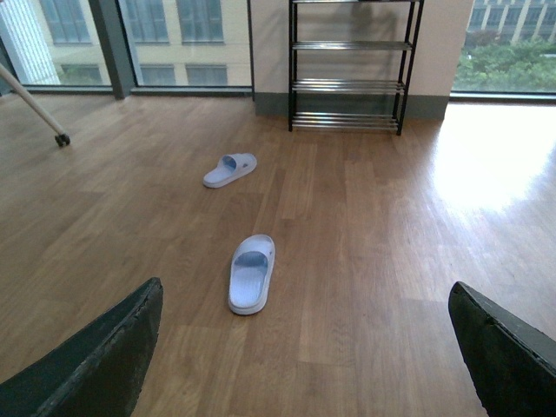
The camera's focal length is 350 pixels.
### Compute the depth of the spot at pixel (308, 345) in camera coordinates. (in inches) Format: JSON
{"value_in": 25.7}

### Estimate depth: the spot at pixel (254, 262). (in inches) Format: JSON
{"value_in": 31.2}

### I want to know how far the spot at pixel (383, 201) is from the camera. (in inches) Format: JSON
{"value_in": 42.5}

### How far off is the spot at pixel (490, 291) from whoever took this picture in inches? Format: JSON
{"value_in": 29.6}

